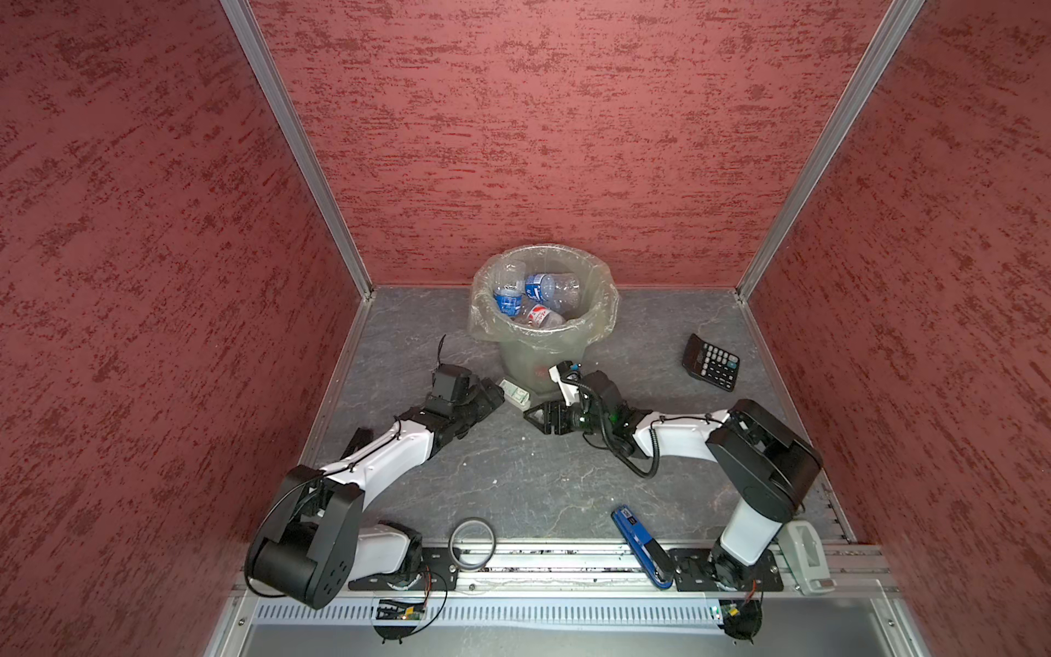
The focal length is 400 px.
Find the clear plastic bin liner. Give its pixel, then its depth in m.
(593, 313), 0.801 m
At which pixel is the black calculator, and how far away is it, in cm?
(722, 367), 103.9 cm
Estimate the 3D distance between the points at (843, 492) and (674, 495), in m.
0.386
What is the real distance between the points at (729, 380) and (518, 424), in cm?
55.1
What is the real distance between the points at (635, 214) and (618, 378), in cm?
43.7
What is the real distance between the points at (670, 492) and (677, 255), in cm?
65.9
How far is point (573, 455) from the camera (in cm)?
90.9
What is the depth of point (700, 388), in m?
1.020
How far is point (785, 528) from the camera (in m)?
0.767
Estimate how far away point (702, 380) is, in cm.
102.6
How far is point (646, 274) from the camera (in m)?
1.226
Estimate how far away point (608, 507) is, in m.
0.836
